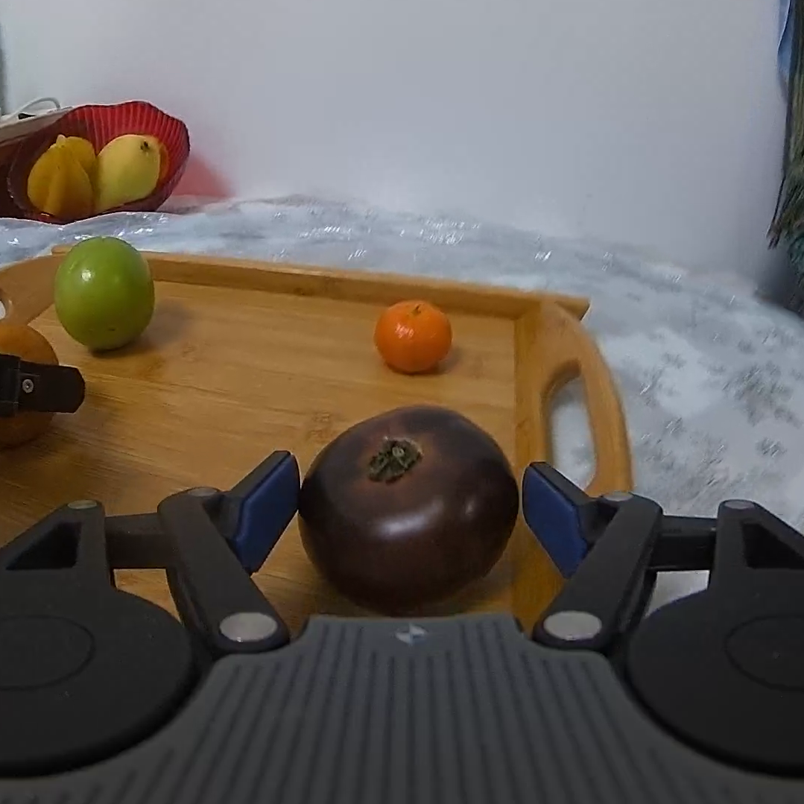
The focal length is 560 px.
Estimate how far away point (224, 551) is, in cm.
7.5
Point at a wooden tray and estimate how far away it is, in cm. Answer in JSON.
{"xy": [252, 361], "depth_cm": 27.8}
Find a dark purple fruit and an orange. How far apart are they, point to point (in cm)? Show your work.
Dark purple fruit: at (409, 505), depth ≈ 12.1 cm
Orange: at (413, 334), depth ≈ 26.5 cm
Offset across the image ≈ 3.9 cm
Depth offset = 26.5 − 12.1 = 14.4 cm
Straight-line distance = √(offset across the image² + depth offset²) = √(3.9² + 14.4²) = 14.9 cm
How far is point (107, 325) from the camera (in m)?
0.255
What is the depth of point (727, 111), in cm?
54.7
